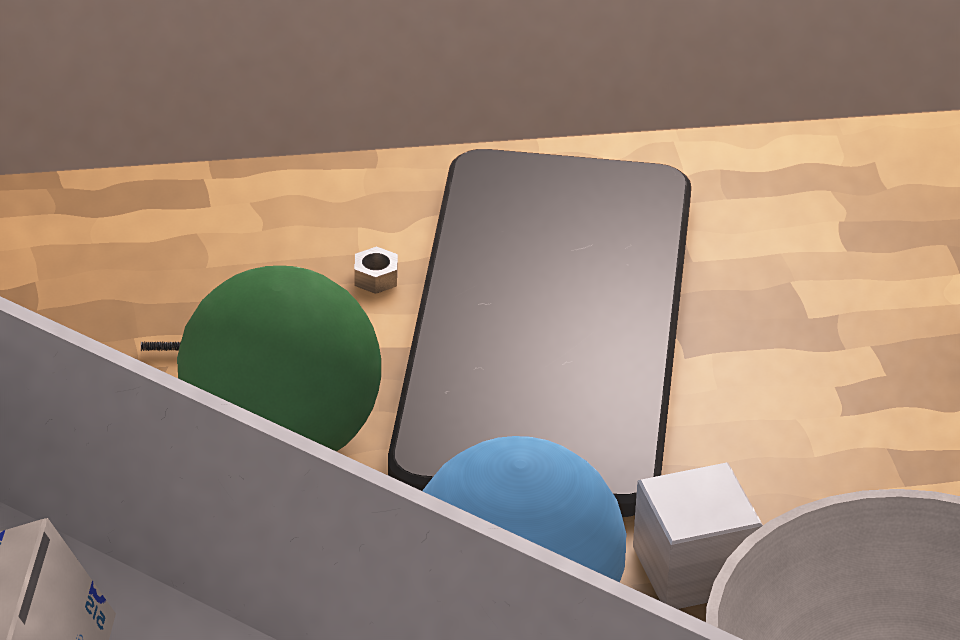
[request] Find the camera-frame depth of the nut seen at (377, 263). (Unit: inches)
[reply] I'd say 35.6 inches.
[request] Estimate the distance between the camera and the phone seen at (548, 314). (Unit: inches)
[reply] Depth: 34.6 inches.
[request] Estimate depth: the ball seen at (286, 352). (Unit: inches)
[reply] Depth: 31.4 inches.
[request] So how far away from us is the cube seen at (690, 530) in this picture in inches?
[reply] The depth is 30.8 inches.
